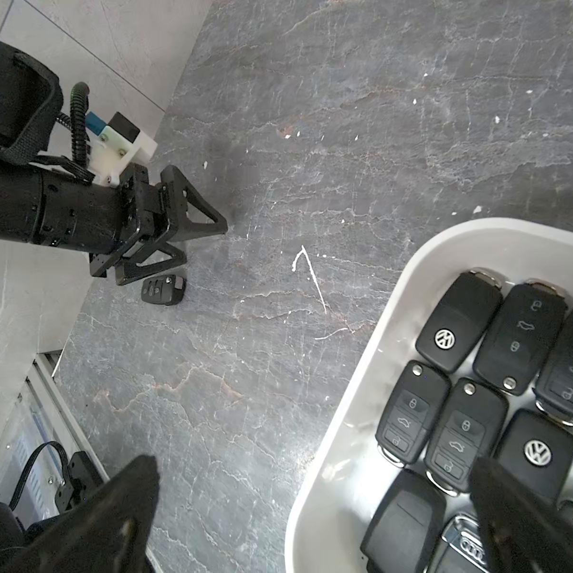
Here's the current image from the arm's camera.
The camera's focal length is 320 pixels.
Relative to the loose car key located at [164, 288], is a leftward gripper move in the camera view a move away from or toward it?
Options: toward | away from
toward
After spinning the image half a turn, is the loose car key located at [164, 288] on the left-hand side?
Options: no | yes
no
